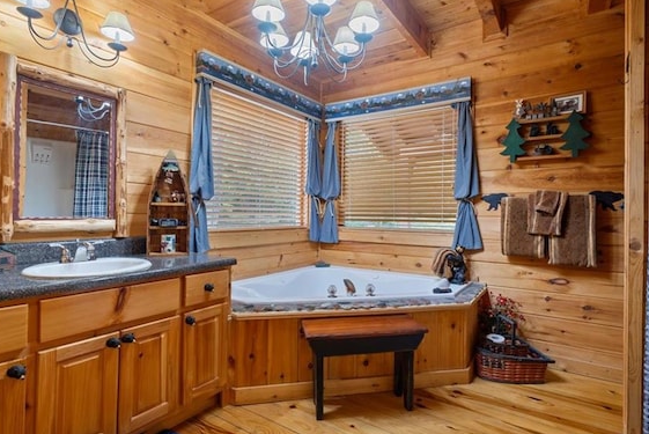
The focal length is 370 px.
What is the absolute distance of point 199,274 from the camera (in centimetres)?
200

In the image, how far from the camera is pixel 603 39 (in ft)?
8.34

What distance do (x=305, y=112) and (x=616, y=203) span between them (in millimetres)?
2593

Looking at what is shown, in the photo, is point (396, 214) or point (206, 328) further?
point (396, 214)

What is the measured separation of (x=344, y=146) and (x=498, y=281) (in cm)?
190

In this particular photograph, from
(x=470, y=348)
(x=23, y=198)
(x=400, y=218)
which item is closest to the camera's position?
(x=23, y=198)

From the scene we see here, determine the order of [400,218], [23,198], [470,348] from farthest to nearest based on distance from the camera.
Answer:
[400,218], [470,348], [23,198]

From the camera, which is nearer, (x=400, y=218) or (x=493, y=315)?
(x=493, y=315)

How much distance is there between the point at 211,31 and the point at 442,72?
1.90 meters

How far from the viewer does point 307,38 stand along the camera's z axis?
262 cm

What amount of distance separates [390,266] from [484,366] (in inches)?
46.2

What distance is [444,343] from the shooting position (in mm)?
2430

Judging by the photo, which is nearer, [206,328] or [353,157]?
[206,328]

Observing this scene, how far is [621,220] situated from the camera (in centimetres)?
247

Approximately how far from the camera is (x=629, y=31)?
1709mm

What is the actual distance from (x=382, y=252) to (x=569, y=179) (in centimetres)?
161

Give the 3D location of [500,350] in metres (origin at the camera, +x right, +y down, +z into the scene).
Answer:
(1.21, 0.92, 2.51)

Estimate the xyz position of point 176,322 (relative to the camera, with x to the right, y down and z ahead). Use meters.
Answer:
(-0.74, 0.53, 1.88)

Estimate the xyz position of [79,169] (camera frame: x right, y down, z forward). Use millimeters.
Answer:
(-1348, -261, 2083)

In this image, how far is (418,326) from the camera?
211 centimetres

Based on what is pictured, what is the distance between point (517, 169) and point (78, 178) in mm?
2947

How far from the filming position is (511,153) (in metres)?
2.79

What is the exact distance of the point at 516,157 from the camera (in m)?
2.79
